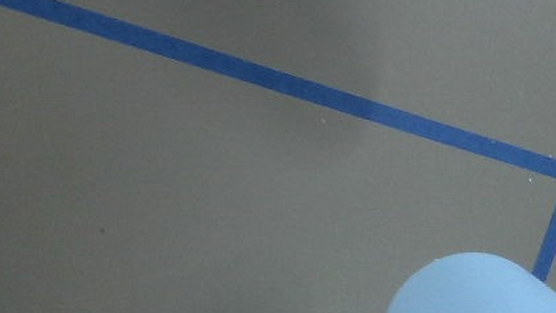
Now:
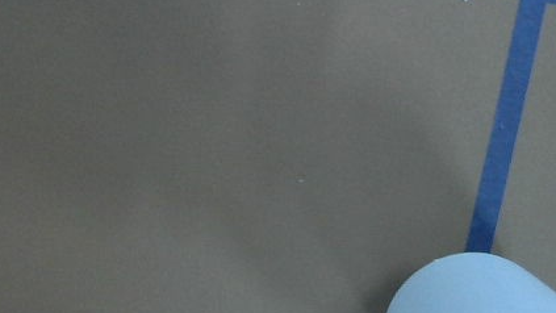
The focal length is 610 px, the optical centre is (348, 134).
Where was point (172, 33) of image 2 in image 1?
[350, 187]
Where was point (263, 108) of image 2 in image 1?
[397, 237]
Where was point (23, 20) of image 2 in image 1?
[264, 173]
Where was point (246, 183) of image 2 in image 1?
[380, 282]
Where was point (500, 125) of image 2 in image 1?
[541, 260]
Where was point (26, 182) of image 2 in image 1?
[249, 270]
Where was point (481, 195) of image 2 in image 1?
hidden
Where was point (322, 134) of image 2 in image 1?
[431, 256]
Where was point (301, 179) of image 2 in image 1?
hidden
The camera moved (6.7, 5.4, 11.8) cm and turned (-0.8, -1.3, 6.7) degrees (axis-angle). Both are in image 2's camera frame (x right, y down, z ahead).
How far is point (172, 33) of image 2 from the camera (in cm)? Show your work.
Same point in image 1: (350, 187)
Lens distortion: small
With the camera's turn undone = (350, 187) rotated by (0.8, 1.3, -6.7) degrees = (369, 177)
Shift in x = 369 - 172 = 197 px
Pixels from centre = 369 - 348 = 21 px
Depth = (focal length × move right - pixels from centre × move ahead) / shift = (610 × 6.7 - 21 × 11.8) / 197 = (4087 - 247.8) / 197 = 3839.2 / 197 = 19.5 cm
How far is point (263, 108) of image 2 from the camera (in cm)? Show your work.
Same point in image 1: (397, 237)
Lens distortion: small
With the camera's turn undone = (397, 237) rotated by (0.8, 1.3, -6.7) degrees = (422, 221)
Shift in x = 422 - 263 = 159 px
Pixels from centre = 422 - 348 = 74 px
Depth = (focal length × move right - pixels from centre × move ahead) / shift = (610 × 6.7 - 74 × 11.8) / 159 = (4087 - 873.2) / 159 = 3213.8 / 159 = 20.2 cm
